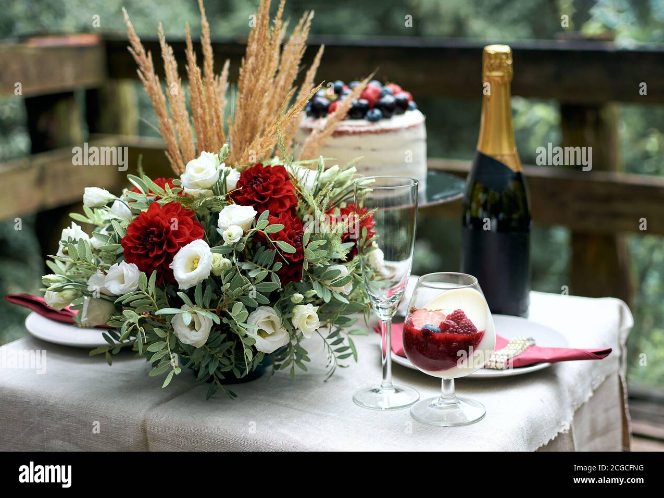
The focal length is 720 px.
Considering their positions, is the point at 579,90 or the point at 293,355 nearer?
the point at 293,355

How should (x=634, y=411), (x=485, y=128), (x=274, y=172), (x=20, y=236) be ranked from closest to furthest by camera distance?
(x=274, y=172) < (x=485, y=128) < (x=634, y=411) < (x=20, y=236)

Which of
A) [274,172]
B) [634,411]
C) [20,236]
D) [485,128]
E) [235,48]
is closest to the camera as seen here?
[274,172]

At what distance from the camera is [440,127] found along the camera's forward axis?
17.3 feet

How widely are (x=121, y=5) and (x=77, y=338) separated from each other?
12.3ft

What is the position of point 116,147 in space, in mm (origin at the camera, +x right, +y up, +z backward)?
(-893, 419, -2960)

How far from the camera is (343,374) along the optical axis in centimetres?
108

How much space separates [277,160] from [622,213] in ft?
5.08

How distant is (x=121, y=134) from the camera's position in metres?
3.15

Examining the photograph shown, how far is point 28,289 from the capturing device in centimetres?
406

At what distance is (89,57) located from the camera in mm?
2899

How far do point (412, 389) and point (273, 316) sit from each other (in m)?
0.24

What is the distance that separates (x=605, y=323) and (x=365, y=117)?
595 millimetres

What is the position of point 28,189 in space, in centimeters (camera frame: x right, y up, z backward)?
(-107, 21, -253)

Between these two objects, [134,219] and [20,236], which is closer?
[134,219]

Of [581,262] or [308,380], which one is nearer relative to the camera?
[308,380]

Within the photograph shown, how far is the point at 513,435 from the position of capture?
904 millimetres

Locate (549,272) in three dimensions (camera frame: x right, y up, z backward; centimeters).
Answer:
(151, -16, -497)

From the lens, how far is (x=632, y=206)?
2.26 meters

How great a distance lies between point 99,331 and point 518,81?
1.68 m

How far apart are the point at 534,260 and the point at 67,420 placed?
14.3ft

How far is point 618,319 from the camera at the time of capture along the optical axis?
1.35 m

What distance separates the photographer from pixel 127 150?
9.70 feet
